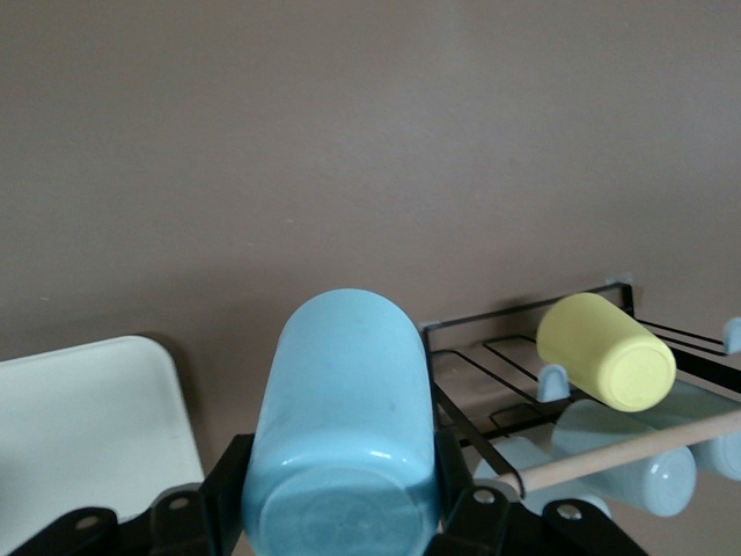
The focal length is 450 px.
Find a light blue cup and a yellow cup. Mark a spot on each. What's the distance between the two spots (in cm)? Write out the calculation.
Light blue cup: at (340, 480), depth ~ 11.8 cm
Yellow cup: at (610, 358), depth ~ 30.1 cm
Difference across the image ~ 16.9 cm
Depth difference = 30.1 - 11.8 = 18.3 cm
Distance = sqrt(difference across the image**2 + depth difference**2) = sqrt(16.9**2 + 18.3**2) = 24.9 cm
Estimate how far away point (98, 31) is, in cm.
34.9
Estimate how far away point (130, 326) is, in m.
0.386
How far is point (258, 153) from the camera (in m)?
0.386
